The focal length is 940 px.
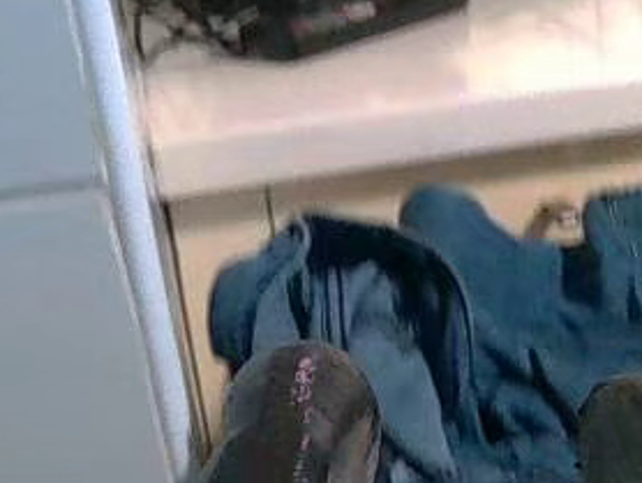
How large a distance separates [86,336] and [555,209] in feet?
1.276

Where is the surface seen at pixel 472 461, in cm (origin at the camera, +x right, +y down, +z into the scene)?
(6.3, 9.2, 38.0)

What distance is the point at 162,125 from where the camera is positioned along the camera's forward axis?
0.566m

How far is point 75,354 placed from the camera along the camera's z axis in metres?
0.321

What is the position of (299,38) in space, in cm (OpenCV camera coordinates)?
(-1.5, -14.6, 69.2)

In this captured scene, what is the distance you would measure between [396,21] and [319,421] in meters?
0.729

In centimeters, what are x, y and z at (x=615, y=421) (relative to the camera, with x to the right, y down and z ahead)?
(2.9, 1.8, 9.0)

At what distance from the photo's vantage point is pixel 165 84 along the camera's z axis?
2.148 feet

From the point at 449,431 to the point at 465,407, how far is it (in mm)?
14

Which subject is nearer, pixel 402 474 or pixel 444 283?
pixel 402 474

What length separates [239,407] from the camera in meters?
0.087

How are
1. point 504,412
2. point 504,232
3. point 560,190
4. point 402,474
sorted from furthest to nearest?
point 560,190, point 504,232, point 504,412, point 402,474

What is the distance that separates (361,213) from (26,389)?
29.4 cm

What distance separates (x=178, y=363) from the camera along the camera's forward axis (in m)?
0.344

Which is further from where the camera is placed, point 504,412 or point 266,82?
point 266,82

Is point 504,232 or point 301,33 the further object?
point 301,33

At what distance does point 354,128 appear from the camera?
554mm

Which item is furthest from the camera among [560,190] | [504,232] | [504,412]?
[560,190]

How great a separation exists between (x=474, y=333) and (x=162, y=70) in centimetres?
34.9

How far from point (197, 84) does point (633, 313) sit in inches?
13.04

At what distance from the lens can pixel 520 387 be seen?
17.23 inches

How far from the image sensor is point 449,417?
0.425 m

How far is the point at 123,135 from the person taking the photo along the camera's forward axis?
300 millimetres
